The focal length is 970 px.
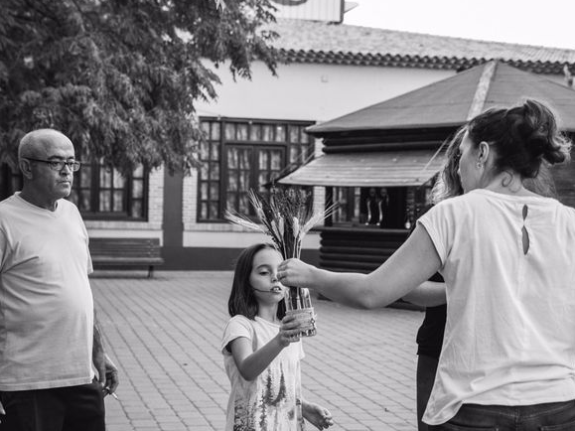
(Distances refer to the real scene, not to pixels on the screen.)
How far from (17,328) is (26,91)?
31.9 feet

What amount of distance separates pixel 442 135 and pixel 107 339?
6.43 metres

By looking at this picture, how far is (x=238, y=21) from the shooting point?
15.3m

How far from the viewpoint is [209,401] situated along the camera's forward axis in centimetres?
804

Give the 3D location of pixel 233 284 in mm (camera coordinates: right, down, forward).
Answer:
(-218, 280, 3936)

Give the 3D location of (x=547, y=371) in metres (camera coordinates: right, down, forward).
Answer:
(0.73, 0.44, 2.72)

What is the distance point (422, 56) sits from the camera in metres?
23.1

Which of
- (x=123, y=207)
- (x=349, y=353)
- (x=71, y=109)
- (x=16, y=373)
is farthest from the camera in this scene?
(x=123, y=207)

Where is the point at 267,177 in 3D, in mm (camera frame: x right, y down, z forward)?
(-465, -895, 22688)

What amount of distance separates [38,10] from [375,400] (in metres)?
9.09

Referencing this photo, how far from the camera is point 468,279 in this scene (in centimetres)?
275

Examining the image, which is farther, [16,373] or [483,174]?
[16,373]

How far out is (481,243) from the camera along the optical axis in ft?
8.99

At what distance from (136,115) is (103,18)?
6.17 ft

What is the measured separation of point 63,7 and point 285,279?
12.5 metres

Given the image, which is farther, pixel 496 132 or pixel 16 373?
pixel 16 373

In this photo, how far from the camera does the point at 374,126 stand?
15.7m

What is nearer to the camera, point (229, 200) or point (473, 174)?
point (473, 174)

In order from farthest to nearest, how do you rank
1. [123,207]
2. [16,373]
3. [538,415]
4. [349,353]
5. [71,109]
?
[123,207], [71,109], [349,353], [16,373], [538,415]

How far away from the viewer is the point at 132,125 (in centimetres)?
1404

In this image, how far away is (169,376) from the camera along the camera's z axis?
30.0 feet

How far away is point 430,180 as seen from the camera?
14.4 m

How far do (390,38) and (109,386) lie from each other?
73.3 ft
